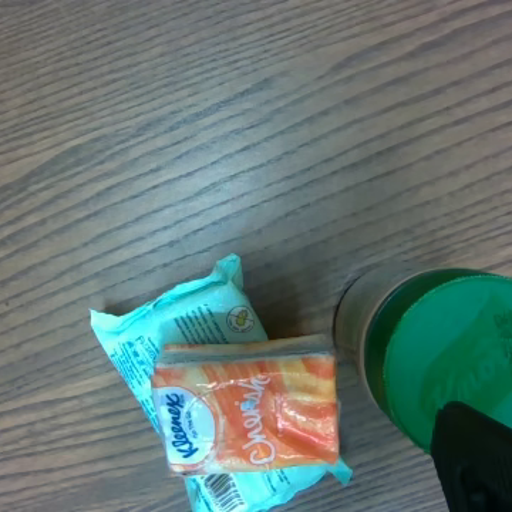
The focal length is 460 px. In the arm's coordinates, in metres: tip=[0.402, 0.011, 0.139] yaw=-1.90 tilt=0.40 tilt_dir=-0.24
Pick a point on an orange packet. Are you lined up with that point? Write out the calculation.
Orange packet: pixel (242, 393)
Going straight down, the gripper lands at: (224, 325)
Gap right in the picture ≈ 0.008 m
Gap up in the picture ≈ -0.024 m
Picture right, in the arm's axes = (cos(yaw), sin(yaw)) = (cos(-1.90), sin(-1.90)) = (-0.323, -0.946)
Picture up, in the arm's axes = (-sin(yaw), cos(yaw)) = (0.946, -0.323)
Move = gap right × picture right + gap up × picture up = 0.008 × (-0.323, -0.946) + (-0.024) × (0.946, -0.323) = (-0.025, 0.000) m
Goal = tip + move = (0.402, 0.011) + (-0.025, 0.000) = (0.377, 0.011) m
Length of the move = √((-0.025)² + 0.000²) = 0.025 m
Lined up (within 0.02 m)? 0.025 ≥ 0.02, so no
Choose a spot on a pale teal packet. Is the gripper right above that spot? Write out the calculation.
Pale teal packet: pixel (201, 313)
Going straight down, the gripper lands at: (224, 325)
Gap right in the picture ≈ -0.010 m
Gap up in the picture ≈ 0.005 m
Picture right, in the arm's axes = (cos(yaw), sin(yaw)) = (cos(-1.90), sin(-1.90)) = (-0.323, -0.946)
Picture up, in the arm's axes = (-sin(yaw), cos(yaw)) = (0.946, -0.323)
Move = gap right × picture right + gap up × picture up = -0.010 × (-0.323, -0.946) + 0.005 × (0.946, -0.323) = (0.008, 0.008) m
Goal = tip + move = (0.402, 0.011) + (0.008, 0.008) = (0.410, 0.019) m
Length of the move = √(0.008² + 0.008²) = 0.011 m
Lined up (within 0.02 m)? 0.011 < 0.02, so yes
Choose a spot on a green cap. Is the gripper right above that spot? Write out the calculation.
Green cap: pixel (482, 347)
Going straight down, the gripper lands at: (224, 325)
Gap right in the picture ≈ 0.087 m
Gap up in the picture ≈ 0.003 m
Picture right, in the arm's axes = (cos(yaw), sin(yaw)) = (cos(-1.90), sin(-1.90)) = (-0.323, -0.946)
Picture up, in the arm's axes = (-sin(yaw), cos(yaw)) = (0.946, -0.323)
Move = gap right × picture right + gap up × picture up = 0.087 × (-0.323, -0.946) + 0.003 × (0.946, -0.323) = (-0.025, -0.083) m
Goal = tip + move = (0.402, 0.011) + (-0.025, -0.083) = (0.377, -0.072) m
Length of the move = √((-0.025)² + (-0.083)²) = 0.087 m
Lined up (within 0.02 m)? 0.087 ≥ 0.02, so no
